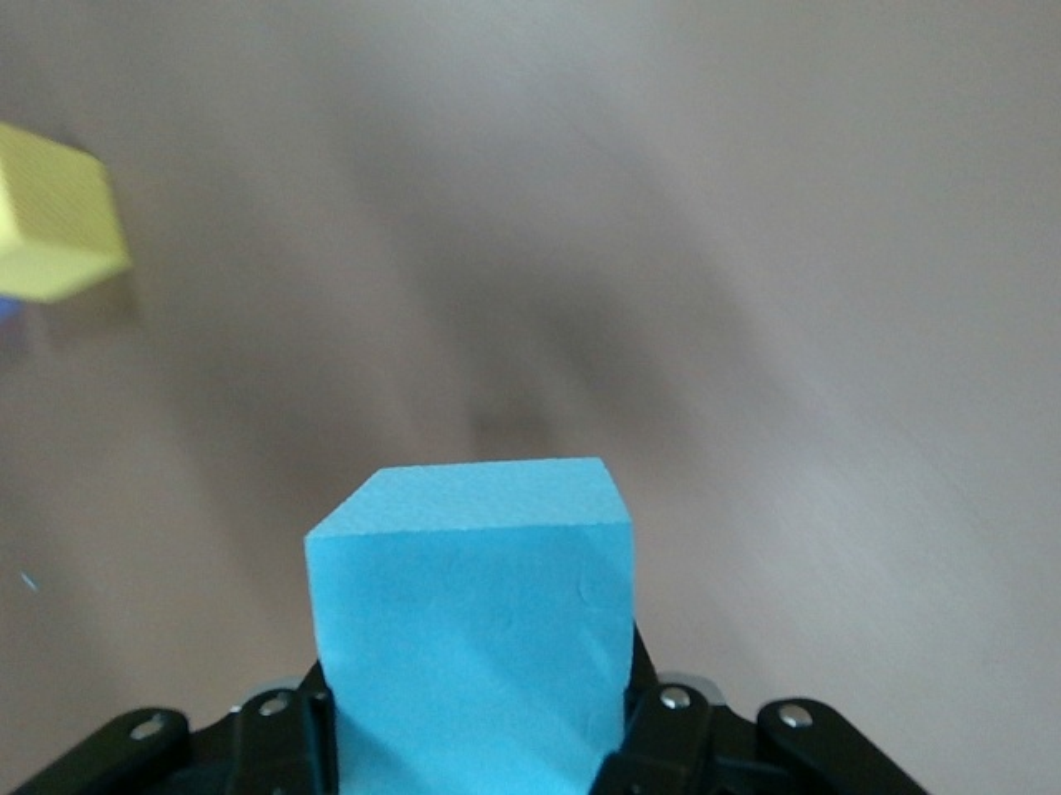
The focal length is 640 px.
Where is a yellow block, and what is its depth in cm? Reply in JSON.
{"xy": [60, 232], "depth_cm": 30.6}
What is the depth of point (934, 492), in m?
0.254
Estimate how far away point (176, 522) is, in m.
0.344
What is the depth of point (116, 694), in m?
0.358
